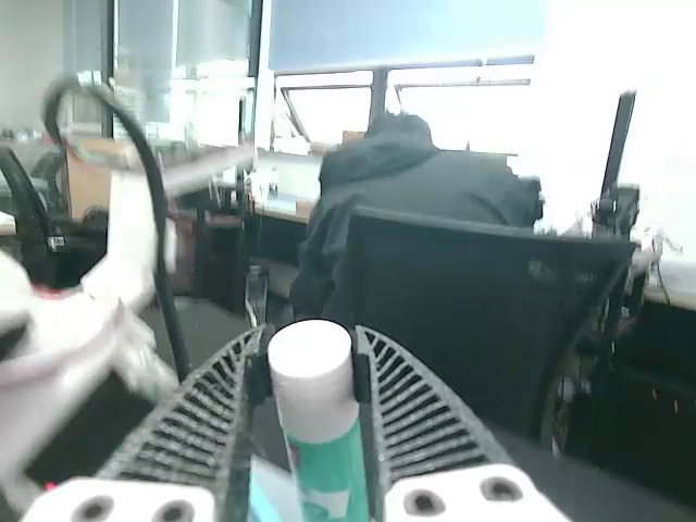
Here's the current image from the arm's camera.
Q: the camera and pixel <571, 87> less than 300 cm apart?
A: yep
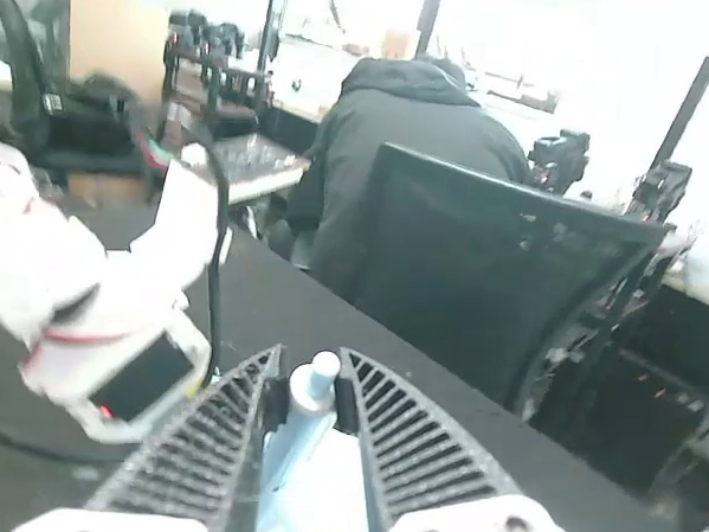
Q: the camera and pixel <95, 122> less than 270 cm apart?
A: yep
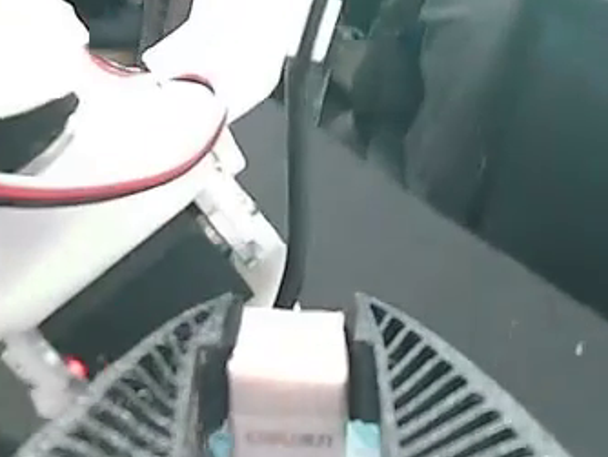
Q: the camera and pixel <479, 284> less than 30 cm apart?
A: nope
